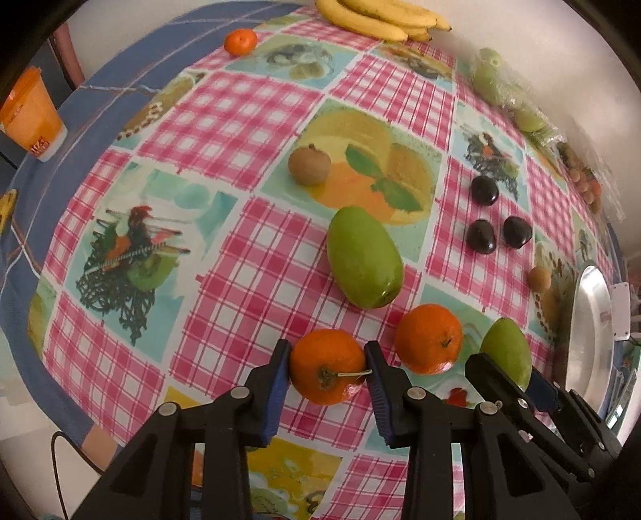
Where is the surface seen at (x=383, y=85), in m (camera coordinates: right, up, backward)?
(0.061, 0.204, -0.189)

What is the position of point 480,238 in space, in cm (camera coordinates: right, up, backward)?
(11.2, 3.1, -14.9)

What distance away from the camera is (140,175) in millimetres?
134

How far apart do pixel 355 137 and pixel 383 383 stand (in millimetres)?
171

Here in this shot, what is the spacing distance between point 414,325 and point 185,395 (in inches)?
5.28

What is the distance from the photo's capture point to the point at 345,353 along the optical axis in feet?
0.335

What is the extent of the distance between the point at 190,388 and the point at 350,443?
9.9 cm

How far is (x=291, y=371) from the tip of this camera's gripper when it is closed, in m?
0.030

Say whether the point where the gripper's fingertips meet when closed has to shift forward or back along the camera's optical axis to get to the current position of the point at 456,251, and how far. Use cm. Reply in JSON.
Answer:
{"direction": "forward", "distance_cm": 3.1}

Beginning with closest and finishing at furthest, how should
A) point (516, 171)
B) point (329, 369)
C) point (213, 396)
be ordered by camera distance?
point (329, 369)
point (213, 396)
point (516, 171)

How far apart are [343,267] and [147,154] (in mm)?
179

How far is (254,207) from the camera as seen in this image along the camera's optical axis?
14.3 centimetres

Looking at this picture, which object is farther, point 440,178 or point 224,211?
point 440,178

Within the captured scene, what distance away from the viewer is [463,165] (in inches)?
7.18

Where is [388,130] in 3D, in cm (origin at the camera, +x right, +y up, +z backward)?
(5.3, 12.7, -17.4)

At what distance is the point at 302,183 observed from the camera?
0.145 m

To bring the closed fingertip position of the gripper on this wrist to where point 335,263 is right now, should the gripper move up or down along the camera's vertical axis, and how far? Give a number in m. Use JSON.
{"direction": "up", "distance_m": 0.044}

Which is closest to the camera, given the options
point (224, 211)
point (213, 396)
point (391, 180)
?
point (213, 396)

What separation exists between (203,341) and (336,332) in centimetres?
7.5

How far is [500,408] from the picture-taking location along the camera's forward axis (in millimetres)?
86

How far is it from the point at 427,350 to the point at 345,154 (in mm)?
141

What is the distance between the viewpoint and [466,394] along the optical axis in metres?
0.141

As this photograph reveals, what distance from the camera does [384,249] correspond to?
0.386ft

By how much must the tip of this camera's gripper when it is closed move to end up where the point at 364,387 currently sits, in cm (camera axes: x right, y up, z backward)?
(2.3, -2.6, -0.2)

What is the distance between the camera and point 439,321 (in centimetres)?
11.6

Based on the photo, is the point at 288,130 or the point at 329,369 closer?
the point at 329,369

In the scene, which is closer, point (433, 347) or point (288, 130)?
point (433, 347)
